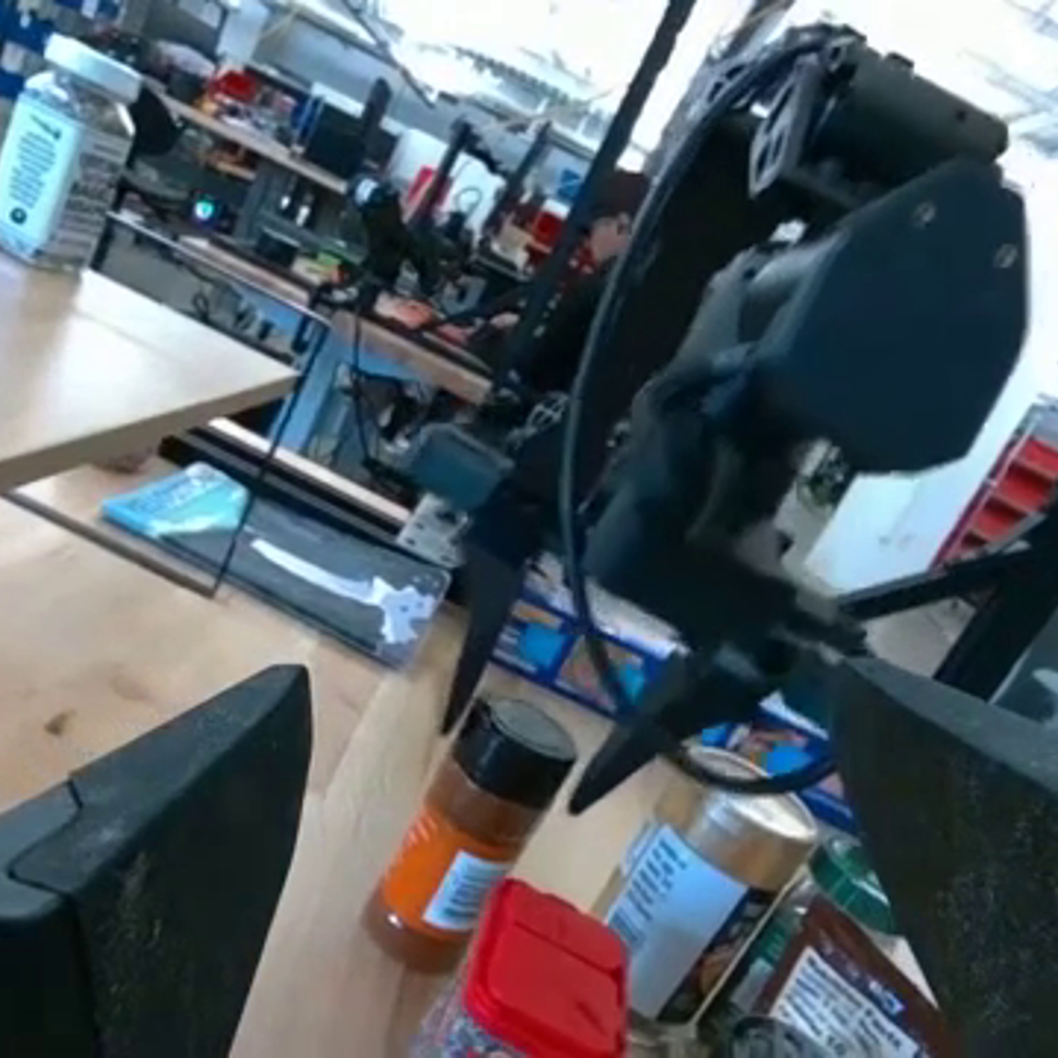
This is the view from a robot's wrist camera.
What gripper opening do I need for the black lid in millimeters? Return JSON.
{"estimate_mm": 41}
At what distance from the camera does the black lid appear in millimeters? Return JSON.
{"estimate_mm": 347}
